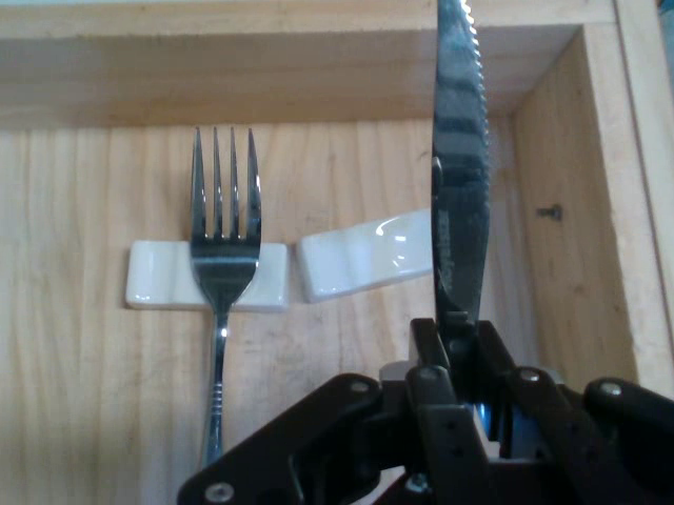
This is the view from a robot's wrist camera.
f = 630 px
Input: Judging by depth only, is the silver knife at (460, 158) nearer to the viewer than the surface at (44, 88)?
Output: Yes
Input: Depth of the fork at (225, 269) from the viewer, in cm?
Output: 29.4 cm
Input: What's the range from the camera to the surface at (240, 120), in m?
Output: 0.326 m
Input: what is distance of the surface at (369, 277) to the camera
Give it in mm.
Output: 304 mm
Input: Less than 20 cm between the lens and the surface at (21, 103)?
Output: No
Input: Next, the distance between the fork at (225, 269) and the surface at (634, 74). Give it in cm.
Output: 19.2 cm
